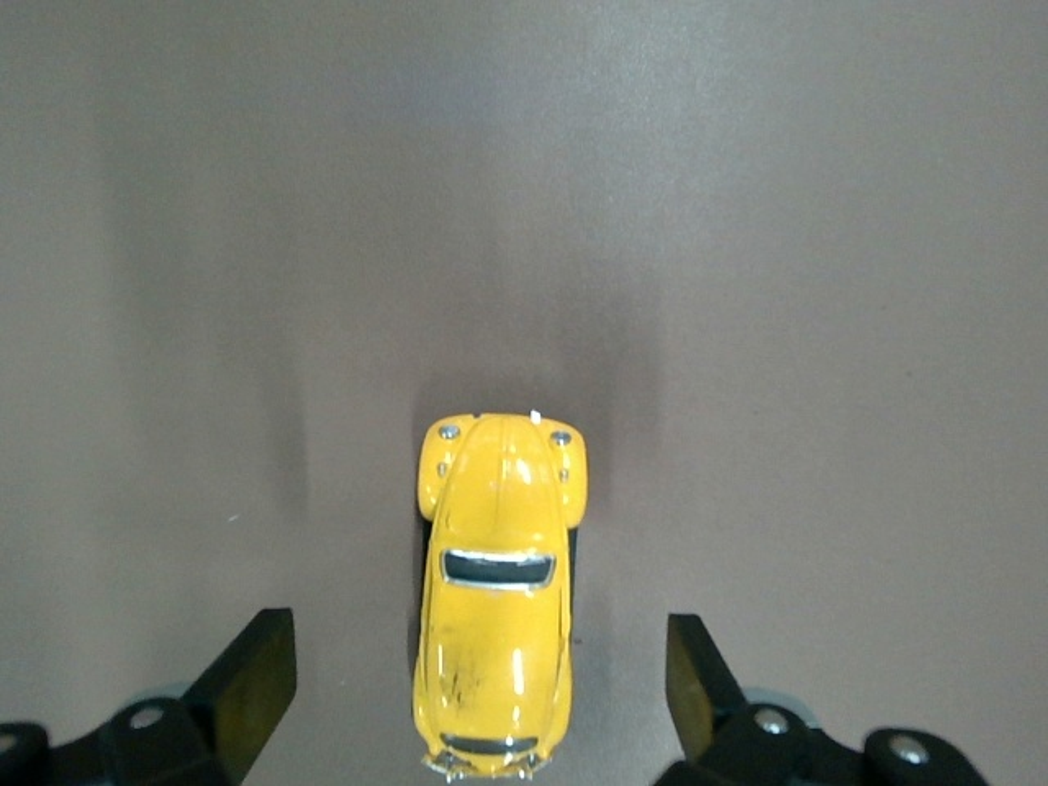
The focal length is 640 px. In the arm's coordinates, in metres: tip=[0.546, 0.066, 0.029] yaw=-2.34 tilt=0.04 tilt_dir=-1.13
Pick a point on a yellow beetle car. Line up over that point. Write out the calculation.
Yellow beetle car: at (496, 595)
Spot straight below the gripper: (486, 626)
Error right in the image ≈ 0.003 m
Error up in the image ≈ 0.010 m
Image right, in the arm's axes = (cos(yaw), sin(yaw)) = (cos(-2.34), sin(-2.34)) = (-0.696, -0.718)
Image up, in the arm's axes = (-sin(yaw), cos(yaw)) = (0.718, -0.696)
Move = error right × image right + error up × image up = 0.003 × (-0.696, -0.718) + 0.010 × (0.718, -0.696) = (0.005, -0.009) m
Target = tip + move = (0.546, 0.066) + (0.005, -0.009) = (0.551, 0.057) m
Distance to move = √(0.005² + (-0.009)²) = 0.010 m
Lined up before moving (within 0.02 m)? 0.010 < 0.02, so yes
